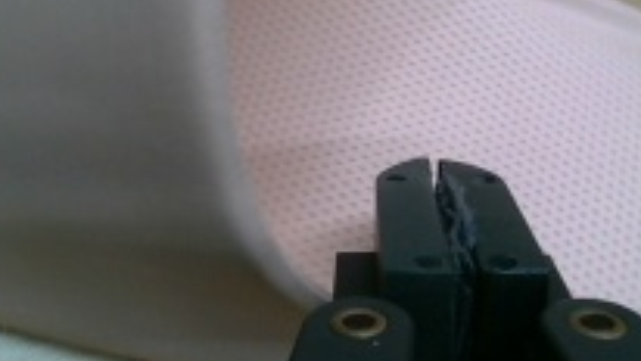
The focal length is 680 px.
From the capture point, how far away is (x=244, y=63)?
135 mm

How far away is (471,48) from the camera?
0.471 feet

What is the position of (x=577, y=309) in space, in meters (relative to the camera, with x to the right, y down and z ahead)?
(0.029, 0.015, 0.074)

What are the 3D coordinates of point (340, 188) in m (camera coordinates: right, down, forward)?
(0.004, 0.002, 0.123)

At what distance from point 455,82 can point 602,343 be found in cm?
8.1

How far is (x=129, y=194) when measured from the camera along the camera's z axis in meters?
0.096

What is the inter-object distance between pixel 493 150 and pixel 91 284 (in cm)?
7.8

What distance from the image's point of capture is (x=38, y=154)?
3.73 inches

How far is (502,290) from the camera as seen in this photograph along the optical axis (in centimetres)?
7.9

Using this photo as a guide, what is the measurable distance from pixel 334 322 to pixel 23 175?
0.051 m

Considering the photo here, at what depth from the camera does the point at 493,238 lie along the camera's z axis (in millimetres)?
87

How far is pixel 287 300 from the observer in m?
0.095

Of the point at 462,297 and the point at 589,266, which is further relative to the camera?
the point at 589,266

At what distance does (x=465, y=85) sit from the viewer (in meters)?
0.139

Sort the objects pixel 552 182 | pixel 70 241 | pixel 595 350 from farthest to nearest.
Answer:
pixel 552 182 → pixel 70 241 → pixel 595 350

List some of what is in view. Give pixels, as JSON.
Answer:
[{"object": "pink slipper", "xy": [577, 129]}]

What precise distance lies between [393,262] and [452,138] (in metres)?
0.057

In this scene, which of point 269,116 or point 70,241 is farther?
point 269,116
